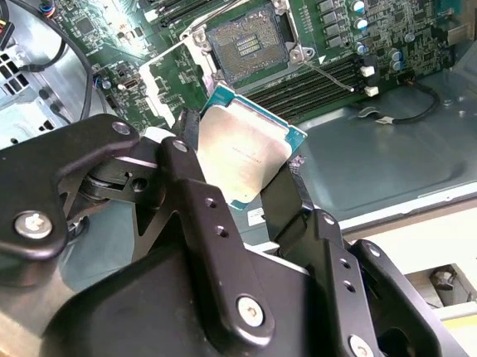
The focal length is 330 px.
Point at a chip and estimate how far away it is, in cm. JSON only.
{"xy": [247, 44], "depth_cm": 28.3}
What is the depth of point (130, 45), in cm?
28.8
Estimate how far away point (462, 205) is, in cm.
18.9
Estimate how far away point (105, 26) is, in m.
0.280
